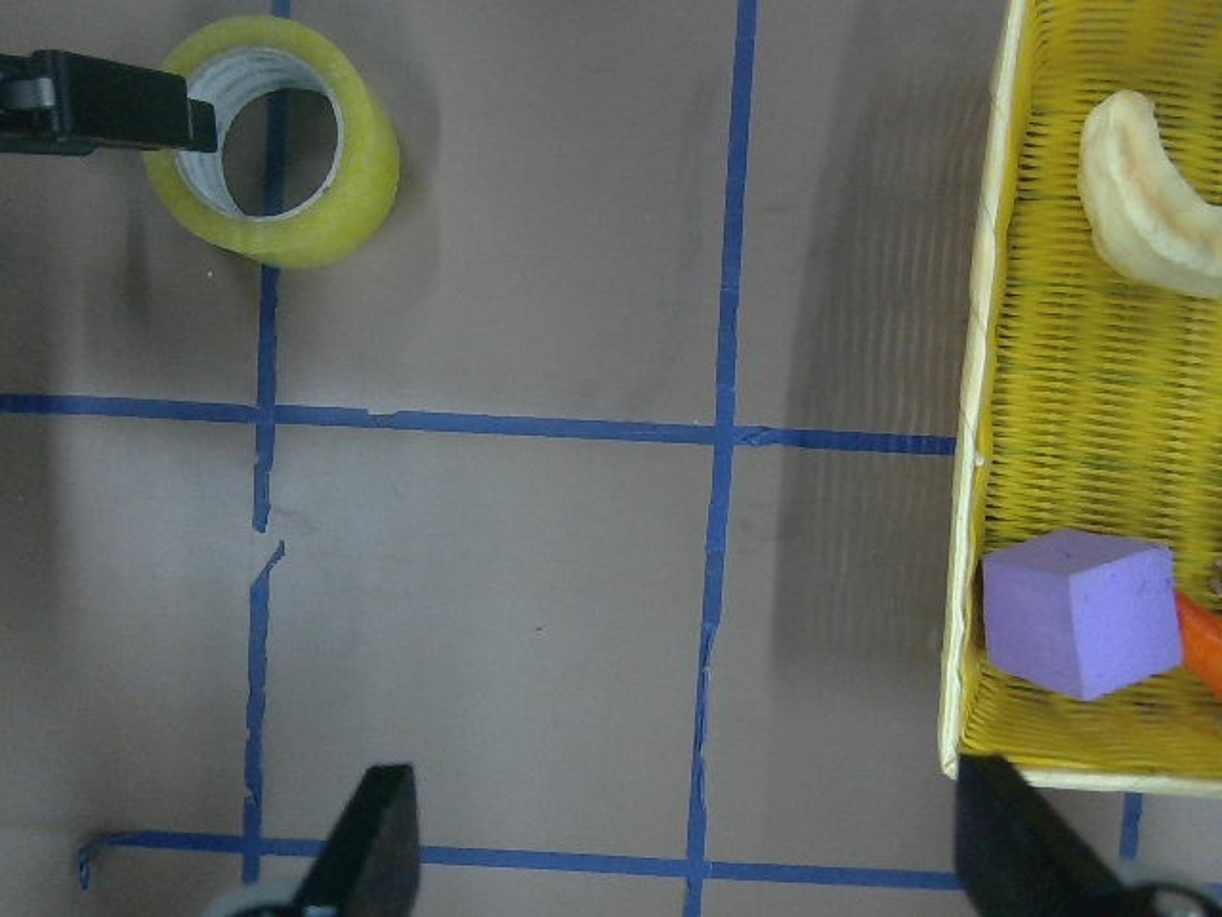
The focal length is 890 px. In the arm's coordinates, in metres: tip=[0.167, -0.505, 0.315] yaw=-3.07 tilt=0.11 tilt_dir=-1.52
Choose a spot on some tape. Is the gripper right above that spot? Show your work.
Tape: pixel (239, 58)
Spot straight below the gripper: (642, 573)
Gap right in the image ≈ -0.186 m
Gap up in the image ≈ 0.253 m
Image right, in the arm's axes = (cos(yaw), sin(yaw)) = (cos(-3.07), sin(-3.07)) = (-0.997, -0.072)
Image up, in the arm's axes = (-sin(yaw), cos(yaw)) = (0.072, -0.997)
Move = gap right * image right + gap up * image up = -0.186 * (-0.997, -0.072) + 0.253 * (0.072, -0.997) = (0.204, -0.239) m
Goal = tip + move = (0.167, -0.505) + (0.204, -0.239) = (0.371, -0.744) m
Distance to move = sqrt(0.204^2 + (-0.239)^2) = 0.314 m
Lined up (within 0.02 m)? 0.314 >= 0.02, so no
